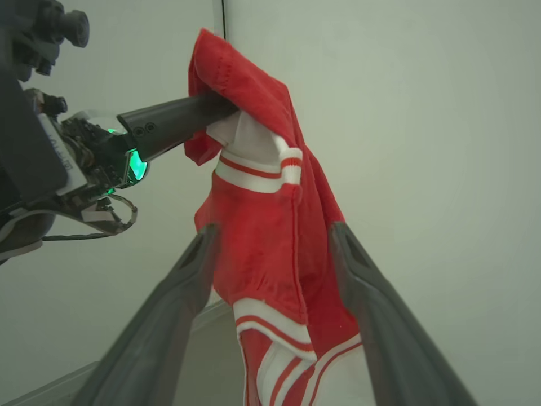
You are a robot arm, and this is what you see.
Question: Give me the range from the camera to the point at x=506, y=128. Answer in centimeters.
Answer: Somewhere near 35.4 cm.

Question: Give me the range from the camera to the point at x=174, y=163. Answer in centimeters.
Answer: The depth is 72.3 cm.

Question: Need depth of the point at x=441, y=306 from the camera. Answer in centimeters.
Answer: The depth is 45.1 cm.

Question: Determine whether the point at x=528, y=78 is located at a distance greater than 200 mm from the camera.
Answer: Yes

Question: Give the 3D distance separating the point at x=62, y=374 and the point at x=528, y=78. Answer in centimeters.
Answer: Approximately 100.4 cm.

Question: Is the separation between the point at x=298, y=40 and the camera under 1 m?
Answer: Yes

